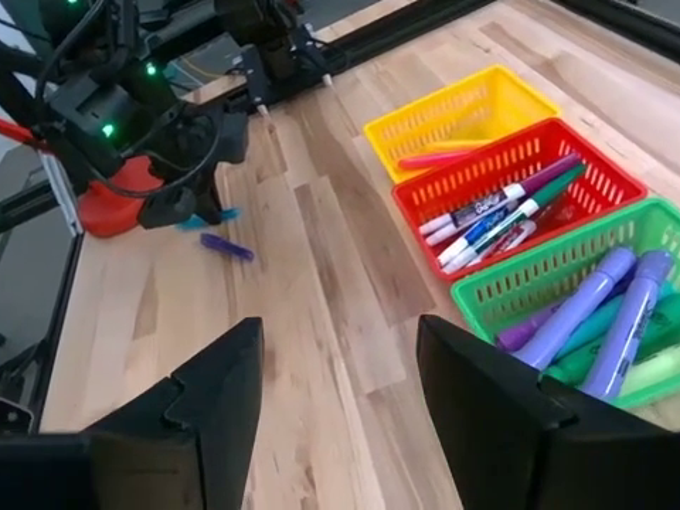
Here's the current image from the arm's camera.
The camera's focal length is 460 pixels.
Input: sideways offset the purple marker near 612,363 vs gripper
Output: From here, 17.3 cm to the right.
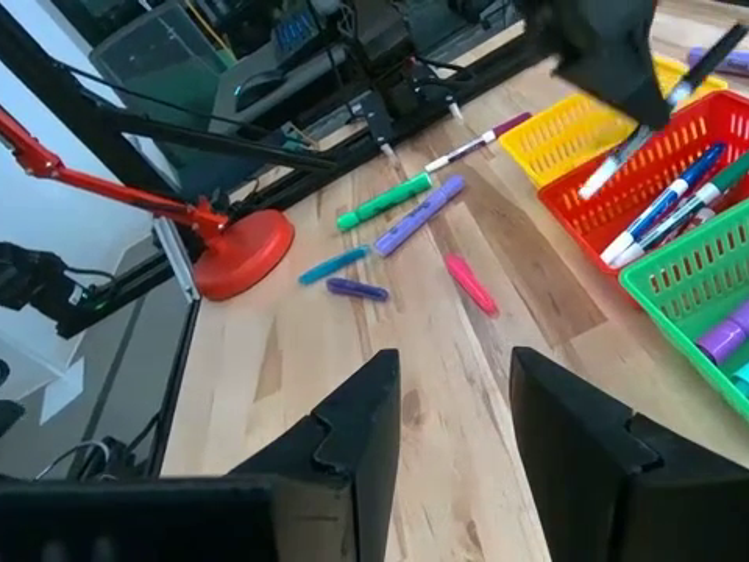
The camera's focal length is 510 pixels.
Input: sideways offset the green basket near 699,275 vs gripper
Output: From here, 16.1 cm to the right.
